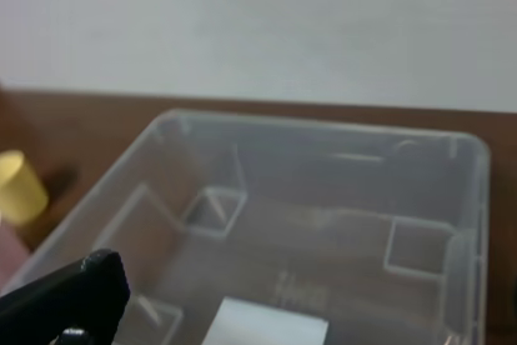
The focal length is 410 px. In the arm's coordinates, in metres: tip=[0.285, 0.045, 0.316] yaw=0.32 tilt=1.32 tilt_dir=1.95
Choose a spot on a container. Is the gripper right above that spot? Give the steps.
Container: pixel (312, 218)
Going straight down, the gripper lands: below the picture
Offset right in the picture ≈ -0.071 m
Offset up in the picture ≈ 0.284 m
Picture right, in the arm's axes = (cos(yaw), sin(yaw)) = (cos(0.32), sin(0.32)) = (0.949, 0.315)
Picture up, in the arm's axes = (-sin(yaw), cos(yaw)) = (-0.315, 0.949)
Move = offset right × picture right + offset up × picture up = -0.071 × (0.949, 0.315) + 0.284 × (-0.315, 0.949) = (-0.157, 0.247) m
Target = tip + move = (0.285, 0.045) + (-0.157, 0.247) = (0.128, 0.292) m
Length of the move = √((-0.157)² + 0.247²) = 0.293 m
Lined up (within 0.02 m)? 0.293 ≥ 0.02, so no
